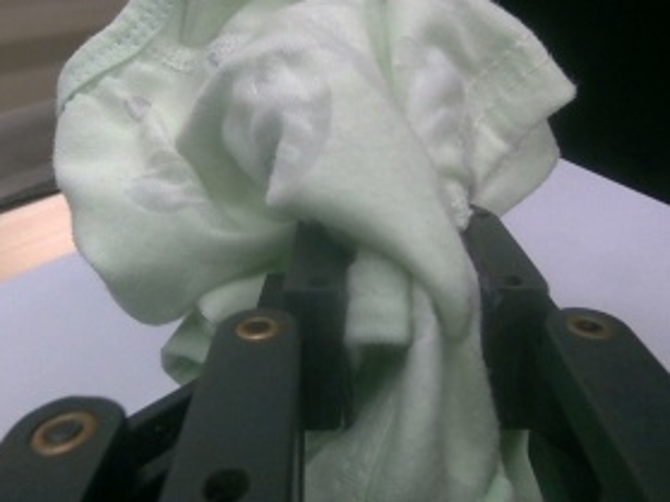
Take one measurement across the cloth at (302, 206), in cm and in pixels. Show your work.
Physical span ≈ 7.4 cm
Edges: (56, 170), (458, 230)
Span in the image = sqrt((458 - 56)^2 + (230 - 170)^2) = 406 px
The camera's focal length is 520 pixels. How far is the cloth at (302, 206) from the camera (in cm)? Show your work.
Depth = focal length * physical span / span in the image = 520 * 7.4 / 406 = 9.5 cm
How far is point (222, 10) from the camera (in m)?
0.118
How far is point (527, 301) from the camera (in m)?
0.077
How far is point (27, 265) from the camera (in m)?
0.375
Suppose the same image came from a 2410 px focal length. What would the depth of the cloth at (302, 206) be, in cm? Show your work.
Depth = focal length * physical span / span in the image = 2410 * 7.4 / 406 = 43.9 cm
